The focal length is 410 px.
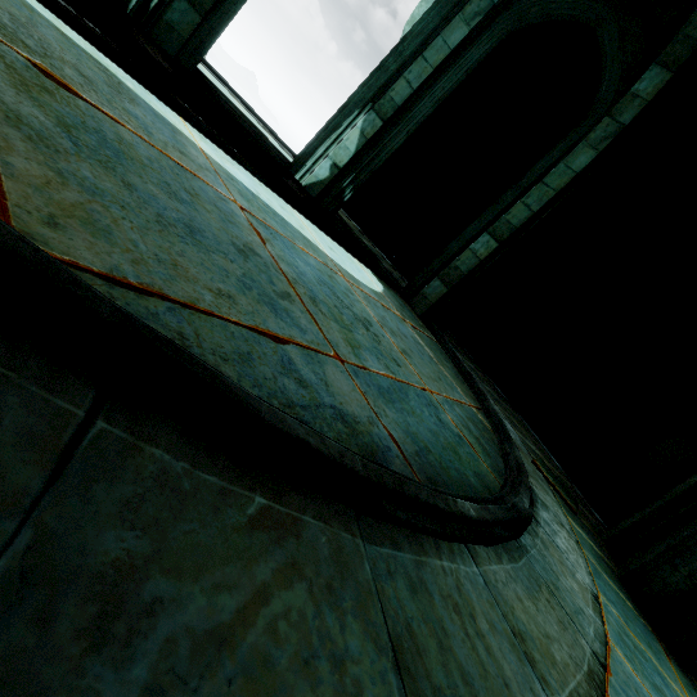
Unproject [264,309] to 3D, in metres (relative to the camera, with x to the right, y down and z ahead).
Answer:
(-0.42, -0.20, 2.12)

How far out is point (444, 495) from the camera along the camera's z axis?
1.79 m

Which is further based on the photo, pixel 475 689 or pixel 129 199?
pixel 129 199

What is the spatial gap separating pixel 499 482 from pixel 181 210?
305 cm

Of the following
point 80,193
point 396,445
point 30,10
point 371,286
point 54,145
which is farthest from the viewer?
point 371,286

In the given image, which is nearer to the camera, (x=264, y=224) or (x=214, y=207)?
(x=214, y=207)

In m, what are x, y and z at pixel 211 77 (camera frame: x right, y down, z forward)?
(-2.86, -5.71, 8.96)

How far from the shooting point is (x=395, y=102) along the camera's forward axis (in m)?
7.74

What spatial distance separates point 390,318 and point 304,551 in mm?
4200

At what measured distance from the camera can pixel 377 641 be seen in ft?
3.20

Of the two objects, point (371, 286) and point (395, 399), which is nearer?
point (395, 399)

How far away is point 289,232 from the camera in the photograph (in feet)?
13.3

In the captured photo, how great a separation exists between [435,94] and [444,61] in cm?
53

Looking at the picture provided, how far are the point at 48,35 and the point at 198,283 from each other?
216 centimetres

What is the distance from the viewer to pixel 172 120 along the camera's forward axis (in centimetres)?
358

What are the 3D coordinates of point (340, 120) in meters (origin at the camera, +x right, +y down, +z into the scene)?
(-0.13, -4.42, 8.05)

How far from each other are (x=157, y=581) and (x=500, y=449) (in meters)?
4.33

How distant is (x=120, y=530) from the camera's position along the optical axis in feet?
2.37

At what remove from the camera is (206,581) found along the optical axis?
2.52 ft

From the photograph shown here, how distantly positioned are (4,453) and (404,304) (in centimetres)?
711

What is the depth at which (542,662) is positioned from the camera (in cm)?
152

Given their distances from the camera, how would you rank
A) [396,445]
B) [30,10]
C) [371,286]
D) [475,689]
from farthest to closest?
[371,286] → [30,10] → [396,445] → [475,689]

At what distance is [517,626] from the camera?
1.58 meters
